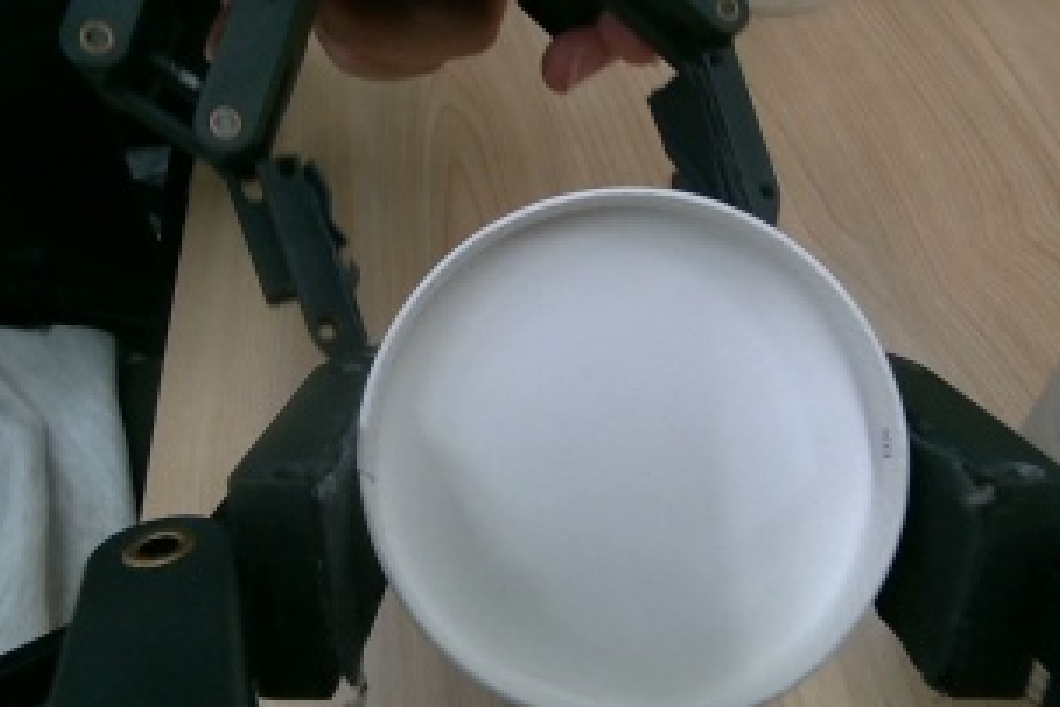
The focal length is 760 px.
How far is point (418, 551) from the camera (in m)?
0.077
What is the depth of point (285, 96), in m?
0.130
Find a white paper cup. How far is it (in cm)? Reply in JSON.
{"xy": [631, 449], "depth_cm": 7.8}
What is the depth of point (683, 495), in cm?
7.8
